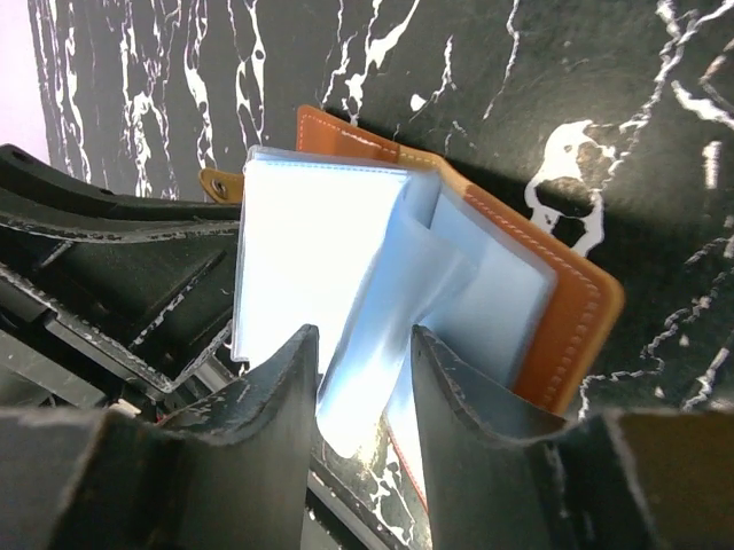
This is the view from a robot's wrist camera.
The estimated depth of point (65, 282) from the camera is 15.0 centimeters.
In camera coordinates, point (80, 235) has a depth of 14.3 centimeters.
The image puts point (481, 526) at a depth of 6.7 centimeters.
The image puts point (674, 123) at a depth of 11.0 centimeters.
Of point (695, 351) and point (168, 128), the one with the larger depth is point (168, 128).
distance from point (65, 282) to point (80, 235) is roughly 1.9 centimeters
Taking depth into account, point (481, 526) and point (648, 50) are 11.7 centimeters apart.
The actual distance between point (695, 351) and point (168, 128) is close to 30.0 centimeters.
